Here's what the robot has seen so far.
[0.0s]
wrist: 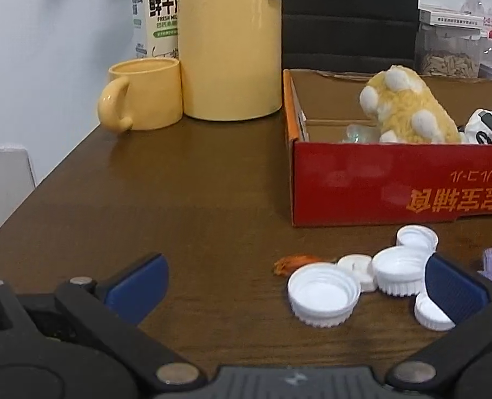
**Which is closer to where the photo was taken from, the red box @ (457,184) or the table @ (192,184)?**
the red box

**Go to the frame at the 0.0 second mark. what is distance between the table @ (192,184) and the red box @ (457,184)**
23.3 cm

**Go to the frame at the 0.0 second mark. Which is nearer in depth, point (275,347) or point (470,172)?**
point (275,347)

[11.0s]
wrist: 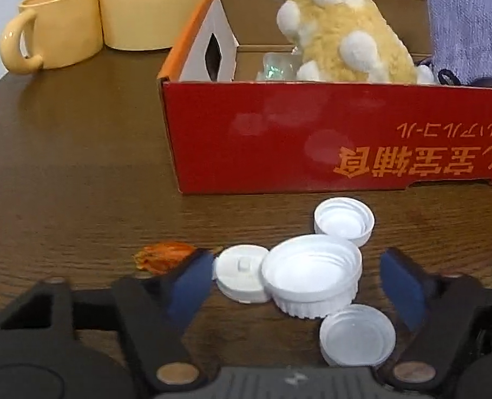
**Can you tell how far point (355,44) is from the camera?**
17.7 cm

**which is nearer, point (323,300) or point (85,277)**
point (323,300)

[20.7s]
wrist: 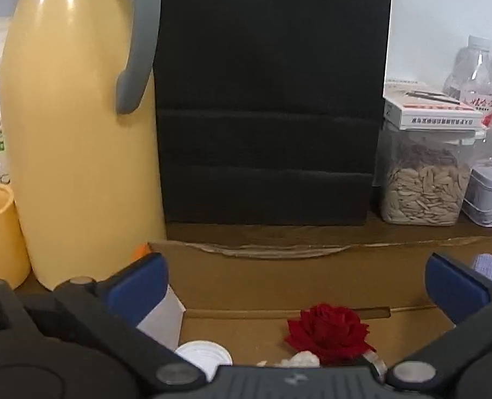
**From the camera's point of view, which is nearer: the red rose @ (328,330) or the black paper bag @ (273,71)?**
the red rose

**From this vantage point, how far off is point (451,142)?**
38.4 cm

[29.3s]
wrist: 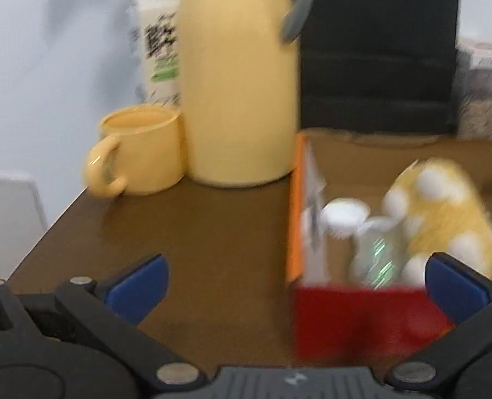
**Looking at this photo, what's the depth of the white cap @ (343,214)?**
36.4 cm

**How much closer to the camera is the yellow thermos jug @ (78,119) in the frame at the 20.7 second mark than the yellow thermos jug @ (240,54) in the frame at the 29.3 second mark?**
11.7 cm

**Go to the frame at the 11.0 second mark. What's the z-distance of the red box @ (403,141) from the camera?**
20.0 cm

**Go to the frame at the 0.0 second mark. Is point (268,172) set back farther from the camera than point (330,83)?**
no

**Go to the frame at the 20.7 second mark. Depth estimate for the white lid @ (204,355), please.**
26.2 cm

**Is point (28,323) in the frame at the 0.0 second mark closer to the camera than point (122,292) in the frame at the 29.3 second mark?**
yes

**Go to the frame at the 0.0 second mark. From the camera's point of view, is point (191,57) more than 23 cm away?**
yes

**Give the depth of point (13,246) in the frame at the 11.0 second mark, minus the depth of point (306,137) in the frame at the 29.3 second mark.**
-19.7 cm

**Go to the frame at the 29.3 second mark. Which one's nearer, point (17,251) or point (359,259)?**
point (359,259)

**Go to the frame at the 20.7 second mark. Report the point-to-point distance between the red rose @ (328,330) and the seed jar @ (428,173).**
24.6 cm

